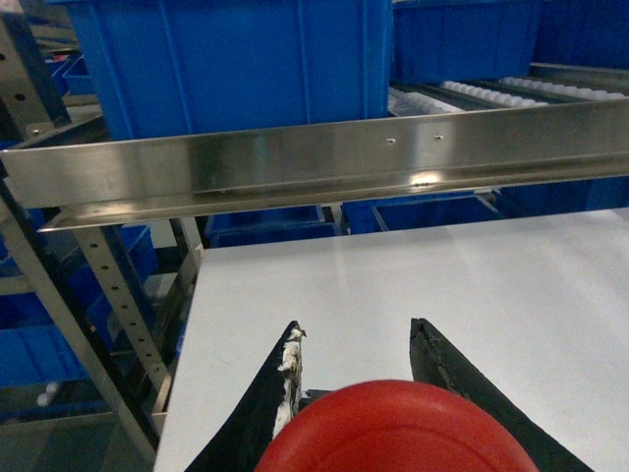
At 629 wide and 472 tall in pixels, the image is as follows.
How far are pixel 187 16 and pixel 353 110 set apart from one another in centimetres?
19.0

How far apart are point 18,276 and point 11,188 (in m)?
0.283

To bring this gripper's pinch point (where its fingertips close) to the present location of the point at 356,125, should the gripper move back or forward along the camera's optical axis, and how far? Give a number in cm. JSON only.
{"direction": "forward", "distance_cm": 30.9}

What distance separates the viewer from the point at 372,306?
474 millimetres

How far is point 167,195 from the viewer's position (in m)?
0.443

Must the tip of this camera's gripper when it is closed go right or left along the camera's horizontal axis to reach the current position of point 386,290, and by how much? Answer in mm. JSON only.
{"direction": "right", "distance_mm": 67}

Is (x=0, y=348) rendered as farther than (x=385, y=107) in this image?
Yes

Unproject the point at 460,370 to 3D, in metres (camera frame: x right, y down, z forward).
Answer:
(0.026, 0.024, 0.077)

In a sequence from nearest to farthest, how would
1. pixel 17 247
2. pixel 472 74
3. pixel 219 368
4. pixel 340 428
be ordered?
pixel 340 428 → pixel 219 368 → pixel 17 247 → pixel 472 74

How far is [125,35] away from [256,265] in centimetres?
29.8

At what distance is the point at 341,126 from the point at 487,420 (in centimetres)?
37.4

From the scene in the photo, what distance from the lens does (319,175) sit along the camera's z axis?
17.47 inches

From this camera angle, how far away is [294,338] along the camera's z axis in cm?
8.7

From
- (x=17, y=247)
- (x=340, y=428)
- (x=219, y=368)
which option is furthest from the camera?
(x=17, y=247)

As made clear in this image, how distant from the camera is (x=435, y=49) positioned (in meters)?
0.858

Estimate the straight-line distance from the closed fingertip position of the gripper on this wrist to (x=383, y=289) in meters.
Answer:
0.403

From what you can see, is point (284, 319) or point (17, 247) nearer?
point (284, 319)

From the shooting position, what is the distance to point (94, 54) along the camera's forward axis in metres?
0.397

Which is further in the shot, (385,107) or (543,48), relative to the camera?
(543,48)

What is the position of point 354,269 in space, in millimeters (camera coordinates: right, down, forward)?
(38, 32, 528)

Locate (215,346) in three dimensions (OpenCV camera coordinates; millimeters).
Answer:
(-119, 110, 434)

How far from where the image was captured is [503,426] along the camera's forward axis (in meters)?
0.066

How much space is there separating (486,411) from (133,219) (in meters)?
0.481

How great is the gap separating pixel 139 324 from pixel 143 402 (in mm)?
263

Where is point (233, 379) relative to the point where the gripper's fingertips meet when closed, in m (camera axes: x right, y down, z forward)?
(-0.100, 0.111, 0.298)

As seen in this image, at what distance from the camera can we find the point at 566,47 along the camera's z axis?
2.880 ft

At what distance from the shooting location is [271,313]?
47.2 centimetres
